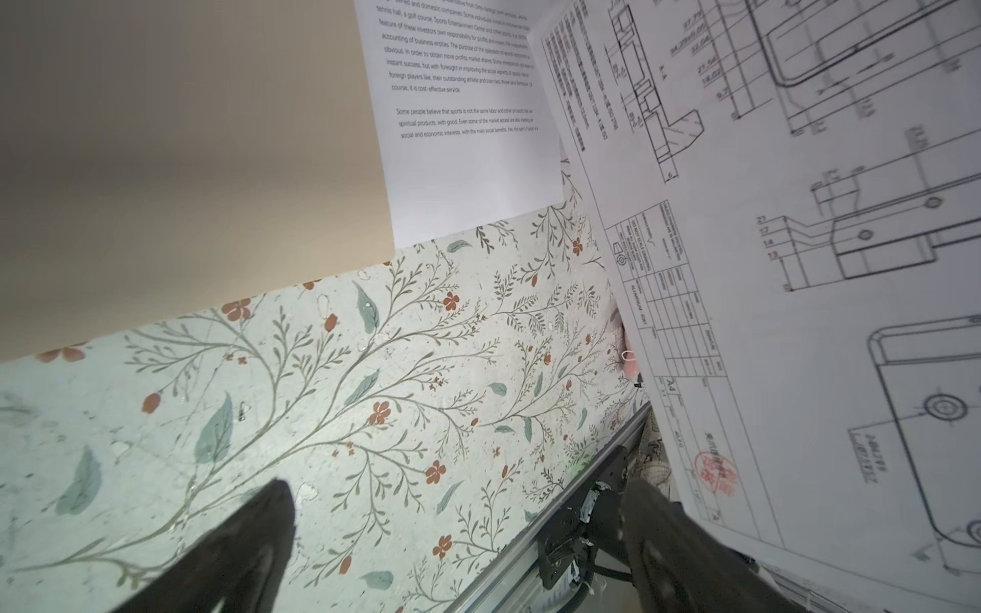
If the camera swivels sideways, in which direction, right or left, is the tan cardboard folder at <192, 180> lost before it is ever centred?
(1) right
(2) left
(1) right
If the robot grabbed at the view's centre and missed the tan cardboard folder at <192, 180>, which way should the next attempt move, left or right?
(1) right
(2) left
(2) left
